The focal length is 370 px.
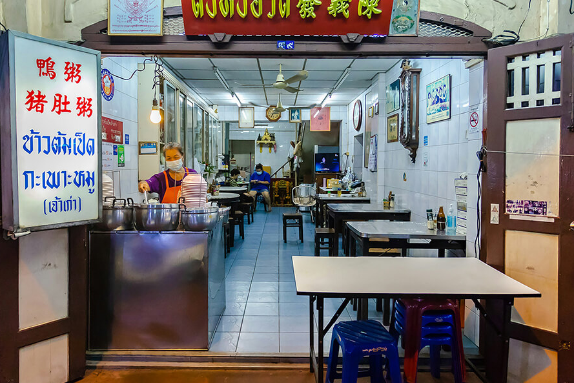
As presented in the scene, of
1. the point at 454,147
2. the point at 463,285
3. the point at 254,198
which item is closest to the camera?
the point at 463,285

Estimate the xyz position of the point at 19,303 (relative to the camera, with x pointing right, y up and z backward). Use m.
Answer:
(-1.85, -0.77, -2.51)

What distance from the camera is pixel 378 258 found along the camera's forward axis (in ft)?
9.74

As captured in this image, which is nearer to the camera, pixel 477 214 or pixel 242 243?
pixel 477 214

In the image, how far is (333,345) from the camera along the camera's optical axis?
246 cm

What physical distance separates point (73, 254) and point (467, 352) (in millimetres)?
3224

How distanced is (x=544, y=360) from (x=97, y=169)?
3.45 meters

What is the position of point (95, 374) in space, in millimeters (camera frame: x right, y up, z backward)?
(-1500, -1426, -2888)

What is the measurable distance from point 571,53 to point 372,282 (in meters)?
1.95

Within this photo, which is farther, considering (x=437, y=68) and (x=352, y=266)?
(x=437, y=68)

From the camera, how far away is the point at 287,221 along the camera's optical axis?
7.87 m

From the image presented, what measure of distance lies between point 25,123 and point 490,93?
3.26m

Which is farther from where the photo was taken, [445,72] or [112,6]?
[445,72]

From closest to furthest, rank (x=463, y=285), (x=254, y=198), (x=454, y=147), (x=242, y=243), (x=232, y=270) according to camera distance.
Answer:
(x=463, y=285), (x=454, y=147), (x=232, y=270), (x=242, y=243), (x=254, y=198)

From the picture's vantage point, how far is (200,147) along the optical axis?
909 centimetres

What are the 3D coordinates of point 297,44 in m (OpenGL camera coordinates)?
(0.08, 1.14, -2.80)

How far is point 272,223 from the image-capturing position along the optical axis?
9.47 m

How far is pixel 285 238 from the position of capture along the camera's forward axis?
725 cm

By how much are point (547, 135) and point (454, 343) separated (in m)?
1.54

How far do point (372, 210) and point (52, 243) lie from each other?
3.70 meters

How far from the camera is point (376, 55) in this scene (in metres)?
2.88

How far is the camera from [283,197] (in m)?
13.0

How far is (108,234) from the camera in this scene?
298cm
